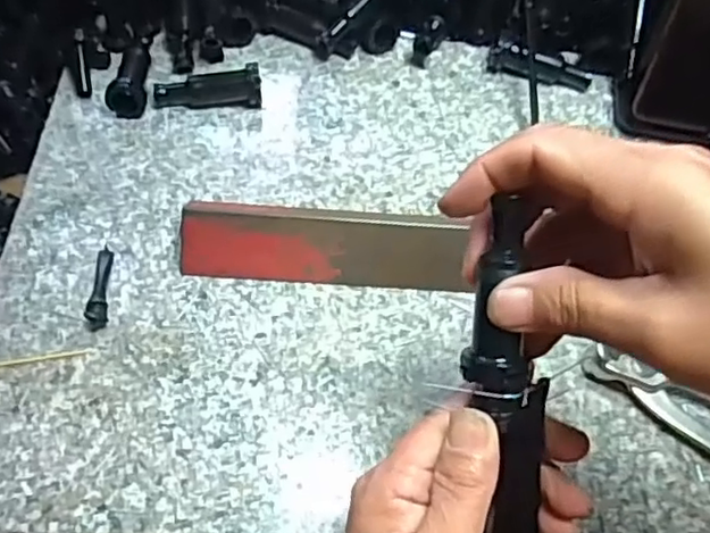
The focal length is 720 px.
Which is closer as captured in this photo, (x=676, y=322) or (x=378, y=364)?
(x=676, y=322)

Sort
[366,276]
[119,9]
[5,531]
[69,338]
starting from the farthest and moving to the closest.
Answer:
[119,9], [366,276], [69,338], [5,531]

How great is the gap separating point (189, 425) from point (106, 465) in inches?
1.69

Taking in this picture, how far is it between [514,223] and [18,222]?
0.925ft

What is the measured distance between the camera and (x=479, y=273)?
255 millimetres

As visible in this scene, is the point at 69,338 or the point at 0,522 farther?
the point at 69,338

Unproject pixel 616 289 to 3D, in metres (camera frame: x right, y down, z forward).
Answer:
(0.078, 0.007, 0.222)

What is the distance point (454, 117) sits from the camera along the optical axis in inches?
18.89

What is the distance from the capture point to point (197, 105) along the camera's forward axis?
45.4 cm

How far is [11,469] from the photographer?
1.041ft

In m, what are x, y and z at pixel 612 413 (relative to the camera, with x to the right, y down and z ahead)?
(0.130, 0.075, 0.374)

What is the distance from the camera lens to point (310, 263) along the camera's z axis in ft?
1.29

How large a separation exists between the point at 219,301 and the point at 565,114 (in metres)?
0.27

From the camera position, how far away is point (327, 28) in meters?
0.48

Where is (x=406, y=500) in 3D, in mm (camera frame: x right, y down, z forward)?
(18, 83, 250)

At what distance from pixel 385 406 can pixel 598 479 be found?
0.354 ft

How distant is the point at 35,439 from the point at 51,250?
0.11 meters

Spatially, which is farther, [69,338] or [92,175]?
[92,175]

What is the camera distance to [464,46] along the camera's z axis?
1.700 feet

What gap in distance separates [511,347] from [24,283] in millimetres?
261

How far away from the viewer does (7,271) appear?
376 millimetres

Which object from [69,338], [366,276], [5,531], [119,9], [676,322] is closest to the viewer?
[676,322]

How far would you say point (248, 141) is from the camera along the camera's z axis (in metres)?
0.45
